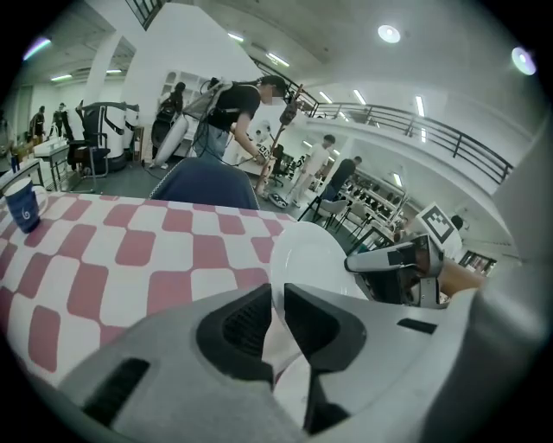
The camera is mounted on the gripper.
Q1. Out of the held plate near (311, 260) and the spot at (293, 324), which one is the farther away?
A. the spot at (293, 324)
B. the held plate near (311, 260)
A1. B

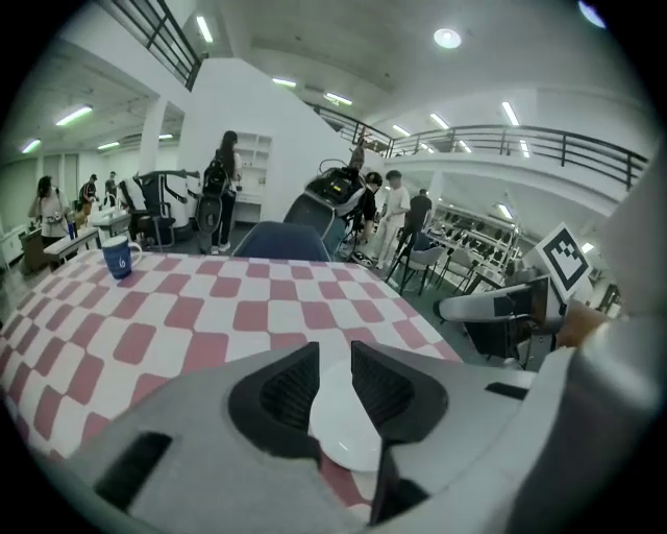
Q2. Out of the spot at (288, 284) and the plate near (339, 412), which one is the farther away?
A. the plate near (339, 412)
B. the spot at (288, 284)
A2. B

